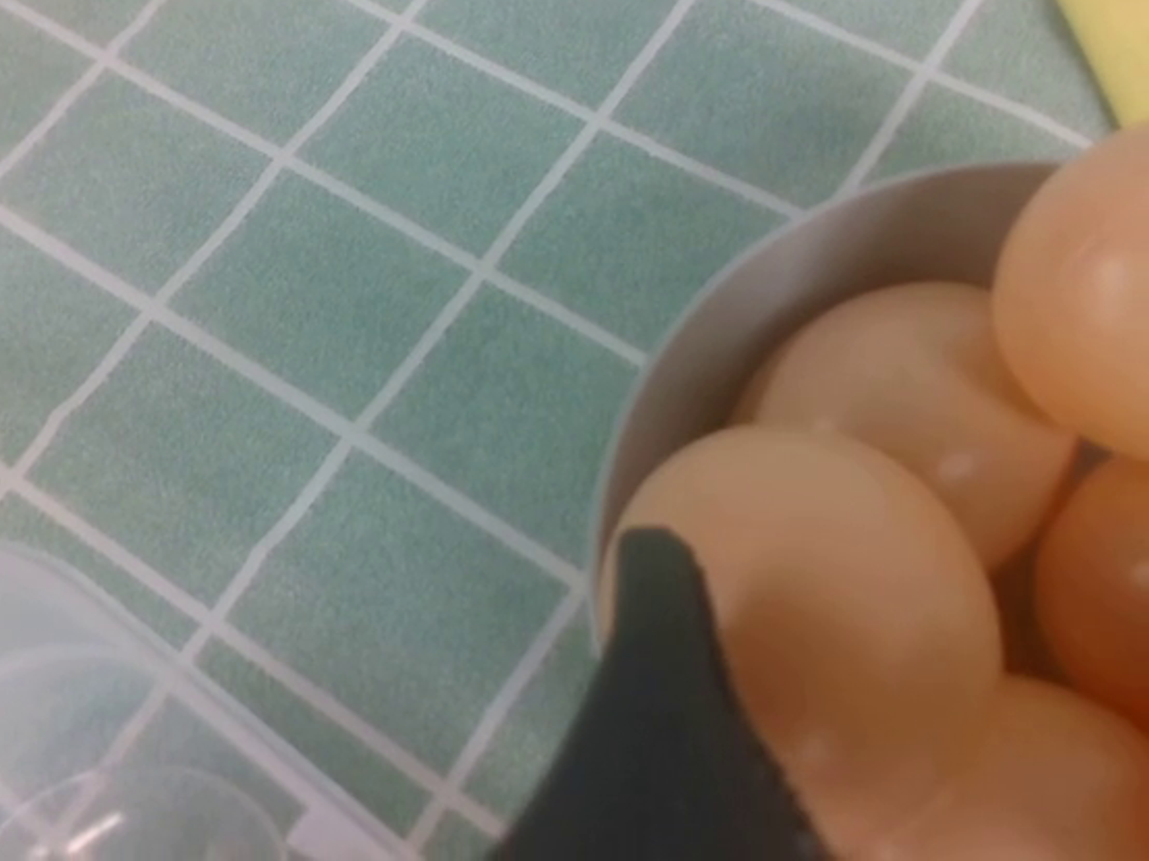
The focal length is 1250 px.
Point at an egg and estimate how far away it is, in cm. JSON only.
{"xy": [903, 372], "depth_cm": 16.3}
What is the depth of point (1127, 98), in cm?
21.7
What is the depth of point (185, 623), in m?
0.20
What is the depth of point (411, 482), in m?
0.21
